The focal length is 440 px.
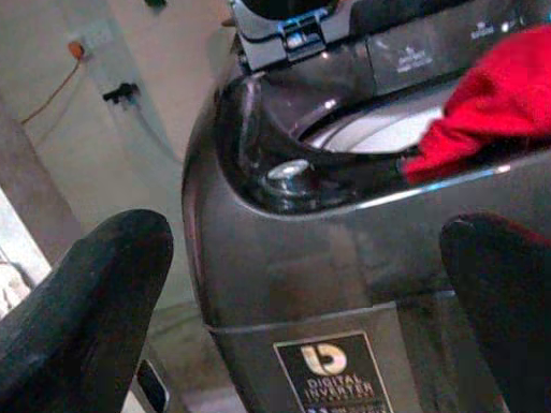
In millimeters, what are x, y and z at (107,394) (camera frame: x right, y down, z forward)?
(-27, 30, 70)

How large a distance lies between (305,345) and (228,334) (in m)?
0.039

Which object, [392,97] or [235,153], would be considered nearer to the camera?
[235,153]

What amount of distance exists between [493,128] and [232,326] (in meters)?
0.155

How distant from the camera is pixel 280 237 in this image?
0.199m

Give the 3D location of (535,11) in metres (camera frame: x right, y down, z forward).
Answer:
(0.323, -0.243, 0.523)

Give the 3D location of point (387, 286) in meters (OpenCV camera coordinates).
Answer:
(0.050, 0.036, 0.195)

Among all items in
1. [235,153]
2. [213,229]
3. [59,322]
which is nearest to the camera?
[59,322]

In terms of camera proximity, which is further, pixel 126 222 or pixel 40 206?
pixel 40 206

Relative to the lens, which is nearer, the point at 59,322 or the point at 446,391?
the point at 59,322

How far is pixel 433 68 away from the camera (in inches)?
22.03

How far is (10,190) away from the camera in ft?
0.575

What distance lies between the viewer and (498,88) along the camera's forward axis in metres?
0.190

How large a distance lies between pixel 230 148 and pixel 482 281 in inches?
7.45

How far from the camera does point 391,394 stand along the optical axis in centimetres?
21.7

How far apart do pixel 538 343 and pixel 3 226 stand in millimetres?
183

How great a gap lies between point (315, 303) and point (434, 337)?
2.25 inches

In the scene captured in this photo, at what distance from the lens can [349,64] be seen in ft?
1.812

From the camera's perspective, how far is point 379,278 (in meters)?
0.194

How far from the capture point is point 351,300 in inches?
7.83

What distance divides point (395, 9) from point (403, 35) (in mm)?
35

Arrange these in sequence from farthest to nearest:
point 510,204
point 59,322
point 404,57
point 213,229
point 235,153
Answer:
point 404,57, point 235,153, point 213,229, point 510,204, point 59,322

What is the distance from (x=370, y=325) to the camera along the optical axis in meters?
0.202
